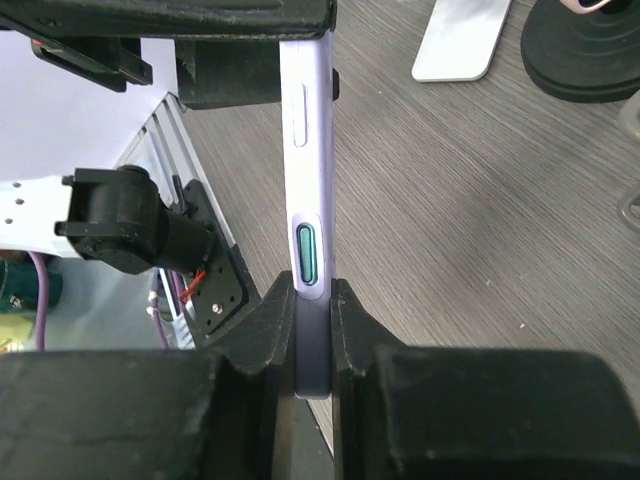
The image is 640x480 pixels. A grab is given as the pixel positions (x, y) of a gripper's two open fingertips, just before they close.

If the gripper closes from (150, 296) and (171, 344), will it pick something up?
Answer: Yes

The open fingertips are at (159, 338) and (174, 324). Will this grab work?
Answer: Yes

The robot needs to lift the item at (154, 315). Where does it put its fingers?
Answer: [[153, 293], [170, 344]]

